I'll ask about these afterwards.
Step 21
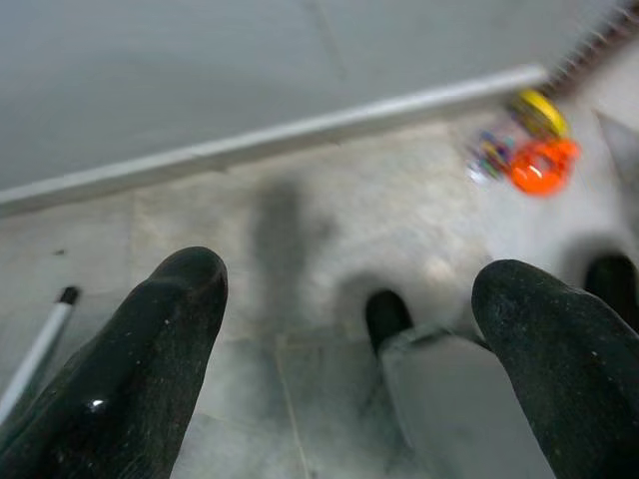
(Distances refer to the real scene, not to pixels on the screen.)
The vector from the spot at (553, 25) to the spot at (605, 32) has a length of 5.7 centimeters.
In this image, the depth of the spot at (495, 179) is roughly 63.7 centimeters.
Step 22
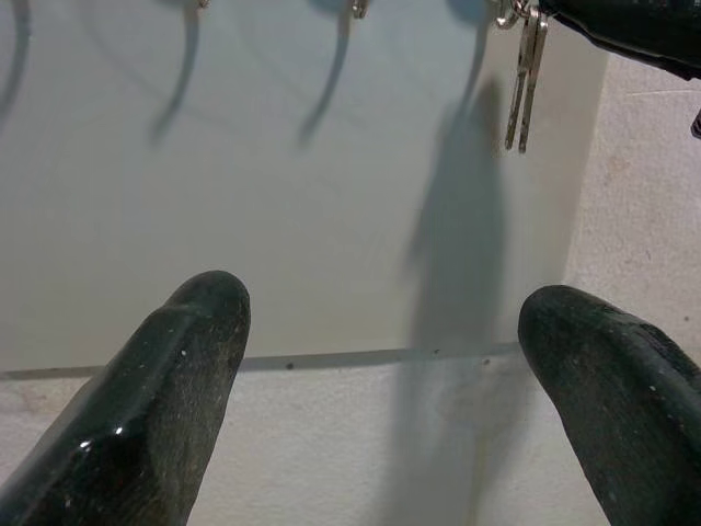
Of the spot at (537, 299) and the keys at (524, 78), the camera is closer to the spot at (537, 299).
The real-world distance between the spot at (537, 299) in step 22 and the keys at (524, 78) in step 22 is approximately 13.8 centimeters.
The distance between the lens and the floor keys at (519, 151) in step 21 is 62.1 centimeters.
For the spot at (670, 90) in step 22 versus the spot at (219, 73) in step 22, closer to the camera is the spot at (219, 73) in step 22.
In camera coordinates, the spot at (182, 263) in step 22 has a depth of 20.6 centimeters.
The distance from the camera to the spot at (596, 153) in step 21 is 61.7 centimeters.
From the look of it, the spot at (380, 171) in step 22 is 20.2 centimeters from the camera.
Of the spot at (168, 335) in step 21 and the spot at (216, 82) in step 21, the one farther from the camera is the spot at (216, 82) in step 21.
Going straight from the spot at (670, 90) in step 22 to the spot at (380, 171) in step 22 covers 14.5 centimeters.
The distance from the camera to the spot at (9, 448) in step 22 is 23.6 centimeters.
